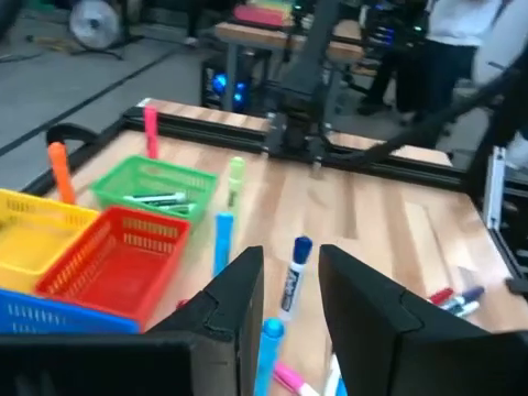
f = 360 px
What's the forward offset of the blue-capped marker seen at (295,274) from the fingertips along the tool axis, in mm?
225 mm.

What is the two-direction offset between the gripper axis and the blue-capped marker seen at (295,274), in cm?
2.4 cm to the right, 14.2 cm down.

